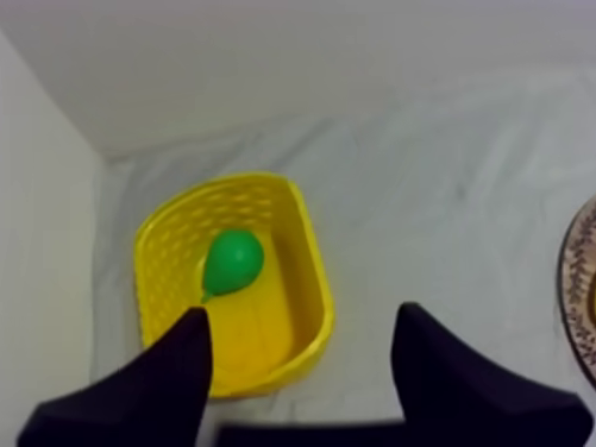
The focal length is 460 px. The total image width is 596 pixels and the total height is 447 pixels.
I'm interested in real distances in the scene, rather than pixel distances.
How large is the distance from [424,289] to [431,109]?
27.8 cm

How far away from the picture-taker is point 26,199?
0.489 metres

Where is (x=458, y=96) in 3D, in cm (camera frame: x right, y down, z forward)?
(24.3, -19.1, 64.8)

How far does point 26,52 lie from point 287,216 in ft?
1.351

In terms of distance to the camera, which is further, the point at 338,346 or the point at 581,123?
the point at 581,123

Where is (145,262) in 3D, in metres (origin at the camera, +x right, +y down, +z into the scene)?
(-0.171, 0.043, 0.496)

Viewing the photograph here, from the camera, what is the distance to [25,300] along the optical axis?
1.480 feet

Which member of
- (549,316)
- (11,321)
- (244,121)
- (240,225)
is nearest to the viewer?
(11,321)

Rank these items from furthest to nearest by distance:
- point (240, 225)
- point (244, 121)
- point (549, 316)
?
point (244, 121) → point (240, 225) → point (549, 316)

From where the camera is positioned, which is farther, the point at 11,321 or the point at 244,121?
the point at 244,121

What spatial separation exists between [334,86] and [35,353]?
535 mm

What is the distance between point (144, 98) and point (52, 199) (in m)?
0.194

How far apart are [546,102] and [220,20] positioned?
0.487 m

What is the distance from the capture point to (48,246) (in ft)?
1.712

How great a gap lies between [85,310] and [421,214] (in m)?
0.467

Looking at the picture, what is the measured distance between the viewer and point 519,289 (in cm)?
49.3

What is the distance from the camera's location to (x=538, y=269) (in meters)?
0.500

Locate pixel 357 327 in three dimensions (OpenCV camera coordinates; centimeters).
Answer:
(6.8, 11.9, 51.6)

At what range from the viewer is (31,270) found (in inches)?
18.65

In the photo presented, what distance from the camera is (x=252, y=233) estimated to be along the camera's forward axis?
585 mm

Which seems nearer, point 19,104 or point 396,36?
point 19,104

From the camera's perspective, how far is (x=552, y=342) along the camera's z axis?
45.4 centimetres

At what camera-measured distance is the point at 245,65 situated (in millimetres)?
600
